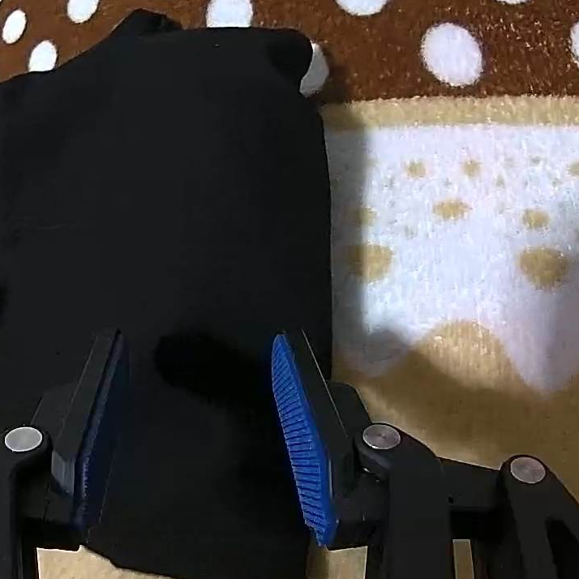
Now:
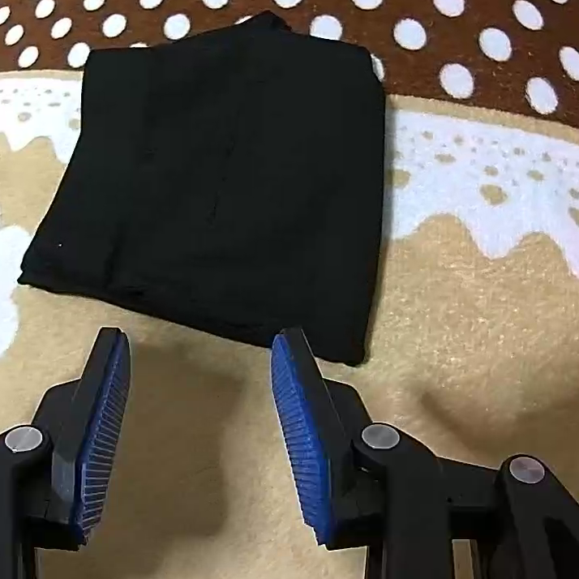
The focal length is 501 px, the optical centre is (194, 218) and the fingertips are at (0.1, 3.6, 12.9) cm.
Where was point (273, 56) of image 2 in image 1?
[143, 79]
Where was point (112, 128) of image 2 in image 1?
out of view
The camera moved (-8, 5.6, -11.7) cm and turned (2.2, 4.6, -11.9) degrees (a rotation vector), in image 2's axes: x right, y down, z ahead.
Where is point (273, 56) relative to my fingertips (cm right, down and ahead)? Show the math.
In image 1: (143, 79)
Lens distortion: small
Corrected for the turn = (143, 79) rotated by (-2.2, -4.6, 11.9) degrees = (131, 87)
Disparity in x = 131 - 273 = -142 px
Pixels from centre = 131 - 194 = -63 px
Depth = (focal length × move right - pixels from centre × move ahead) / disparity = (501 × (-8) - (-63) × (-11.7)) / (-142) = (-4008 - 737.1) / (-142) = -4745.1 / (-142) = 33.4 cm
Right of the camera ≈ 5.6 cm
Down from the camera ≈ -11.4 cm
From the fingertips = (right, down, depth) - fingertips = (5.6, -11.4, 33.4) - (0.1, 3.6, 12.9) = (5.5, -15.0, 20.5) cm
Between the fingers? no
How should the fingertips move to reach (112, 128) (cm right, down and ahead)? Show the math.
In image 1: out of view, so can't triangulate
Depth by eye ≈ 35.1 cm
Right of the camera ≈ -5.9 cm
Down from the camera ≈ -6.4 cm
From the fingertips = (right, down, depth) - fingertips = (-5.9, -6.4, 35.1) - (0.1, 3.6, 12.9) = (-6.0, -10.0, 22.2) cm
Between the fingers? no
